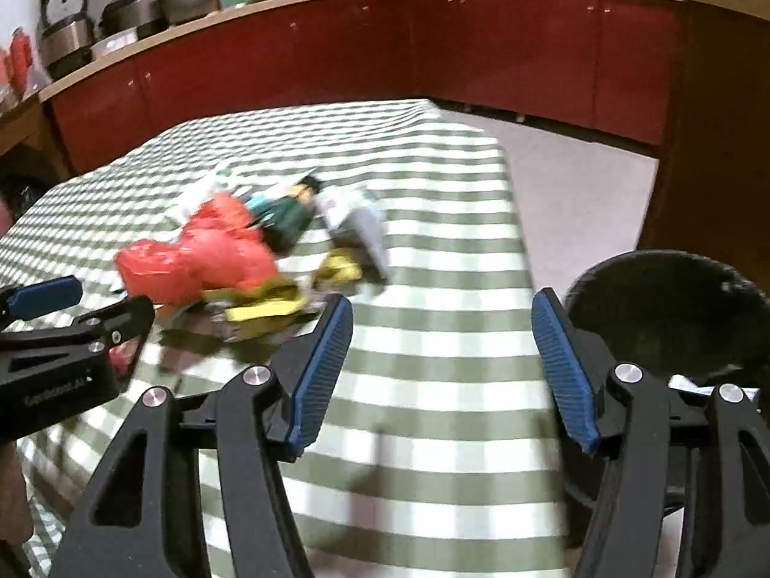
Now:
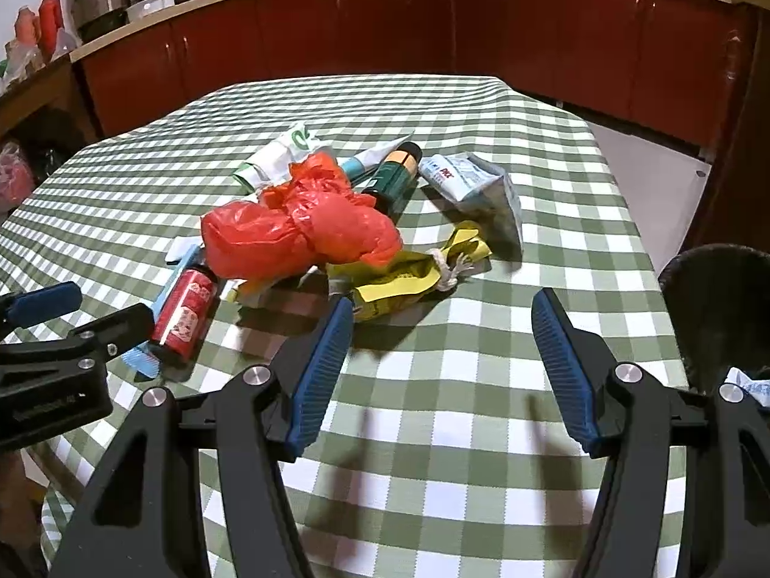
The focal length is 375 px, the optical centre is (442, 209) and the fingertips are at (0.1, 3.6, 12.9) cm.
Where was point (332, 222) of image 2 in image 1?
[211, 254]
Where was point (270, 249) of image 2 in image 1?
[166, 278]
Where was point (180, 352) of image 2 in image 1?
[119, 369]
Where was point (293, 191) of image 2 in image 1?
[186, 229]
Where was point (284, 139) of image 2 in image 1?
[209, 178]
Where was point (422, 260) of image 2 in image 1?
[293, 285]
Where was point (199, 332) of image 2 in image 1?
[137, 351]
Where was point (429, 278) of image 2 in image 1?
[297, 302]
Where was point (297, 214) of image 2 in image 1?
[184, 249]
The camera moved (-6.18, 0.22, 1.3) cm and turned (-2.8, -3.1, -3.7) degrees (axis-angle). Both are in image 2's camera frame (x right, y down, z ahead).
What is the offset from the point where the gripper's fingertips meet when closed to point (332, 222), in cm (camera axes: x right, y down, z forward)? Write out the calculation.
Same point in image 1: (211, 254)
Lens distortion: too large to triangulate
Depth ~ 16.5 cm
Right of the camera ~ -5.0 cm
Down from the camera ~ 0.6 cm
Offset = (right, down, depth) - fingertips = (-5.0, 0.6, 16.5) - (0.1, 3.6, 12.9) = (-5.1, -3.0, 3.6) cm
Would closing now pinch that exact spot? no
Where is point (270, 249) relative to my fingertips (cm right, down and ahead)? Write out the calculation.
Same point in image 1: (166, 278)
Lens distortion: too large to triangulate
Depth ~ 15.0 cm
Right of the camera ~ -7.5 cm
Down from the camera ~ 1.7 cm
Offset = (right, down, depth) - fingertips = (-7.5, 1.7, 15.0) - (0.1, 3.6, 12.9) = (-7.6, -1.9, 2.1) cm
Would closing now pinch that exact spot? no
